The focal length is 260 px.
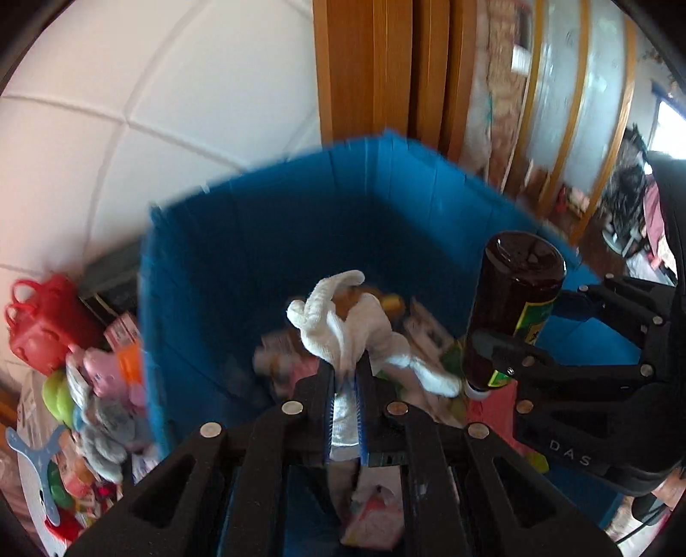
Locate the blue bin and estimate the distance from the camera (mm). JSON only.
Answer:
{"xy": [257, 240], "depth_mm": 404}

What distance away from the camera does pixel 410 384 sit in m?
0.353

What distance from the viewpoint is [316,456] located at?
0.065 meters

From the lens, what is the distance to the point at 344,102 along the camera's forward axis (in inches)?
18.47

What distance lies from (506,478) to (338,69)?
62.1 cm

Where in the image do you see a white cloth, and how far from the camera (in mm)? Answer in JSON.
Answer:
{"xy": [343, 326], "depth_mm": 122}

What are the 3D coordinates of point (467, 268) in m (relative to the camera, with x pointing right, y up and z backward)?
(0.177, 0.031, -0.346)

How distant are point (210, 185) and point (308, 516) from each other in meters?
0.439

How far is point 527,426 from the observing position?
0.069 meters

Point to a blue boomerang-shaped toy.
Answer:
(30, 450)

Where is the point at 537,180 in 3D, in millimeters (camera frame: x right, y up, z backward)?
(908, 514, -902)

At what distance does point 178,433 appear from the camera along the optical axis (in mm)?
119

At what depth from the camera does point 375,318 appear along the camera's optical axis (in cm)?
13.0

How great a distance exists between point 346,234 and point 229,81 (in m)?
0.424

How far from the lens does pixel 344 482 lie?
0.904ft

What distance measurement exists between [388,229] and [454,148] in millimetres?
485

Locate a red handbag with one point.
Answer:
(43, 321)

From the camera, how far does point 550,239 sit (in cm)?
21.7

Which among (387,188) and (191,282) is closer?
(191,282)

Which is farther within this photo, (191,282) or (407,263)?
(407,263)

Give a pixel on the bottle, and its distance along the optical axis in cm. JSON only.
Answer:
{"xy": [515, 291], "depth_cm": 11.2}

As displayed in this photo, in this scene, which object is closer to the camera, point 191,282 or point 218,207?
point 191,282
